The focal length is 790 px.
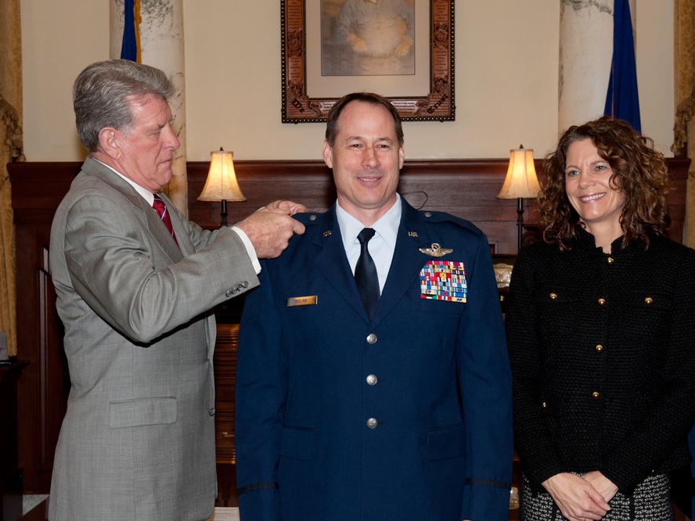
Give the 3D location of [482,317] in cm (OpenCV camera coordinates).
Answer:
(37, 16, 216)

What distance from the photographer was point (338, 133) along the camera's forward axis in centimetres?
227

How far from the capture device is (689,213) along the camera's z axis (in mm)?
5892

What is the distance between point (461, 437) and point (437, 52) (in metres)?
4.48

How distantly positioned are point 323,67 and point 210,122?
986mm

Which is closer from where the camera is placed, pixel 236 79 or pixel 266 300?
pixel 266 300

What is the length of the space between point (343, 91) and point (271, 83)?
0.57m

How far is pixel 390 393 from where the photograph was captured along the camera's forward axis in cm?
209

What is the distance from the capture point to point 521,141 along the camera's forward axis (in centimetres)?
617

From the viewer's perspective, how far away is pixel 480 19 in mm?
6159

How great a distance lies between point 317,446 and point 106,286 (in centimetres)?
70

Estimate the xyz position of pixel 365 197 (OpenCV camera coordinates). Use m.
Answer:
(0.05, -0.18, 2.22)

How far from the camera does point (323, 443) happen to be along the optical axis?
2110 mm

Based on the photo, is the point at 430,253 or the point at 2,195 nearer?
the point at 430,253

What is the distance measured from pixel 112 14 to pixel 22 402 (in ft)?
9.46

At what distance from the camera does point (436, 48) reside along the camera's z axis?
20.0 feet

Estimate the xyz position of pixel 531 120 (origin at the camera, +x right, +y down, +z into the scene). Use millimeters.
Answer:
(1428, -1086, 6163)

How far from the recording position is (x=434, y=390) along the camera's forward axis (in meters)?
2.13

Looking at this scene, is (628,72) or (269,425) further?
(628,72)

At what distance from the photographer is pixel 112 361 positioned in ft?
7.19

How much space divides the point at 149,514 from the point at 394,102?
4.48 meters
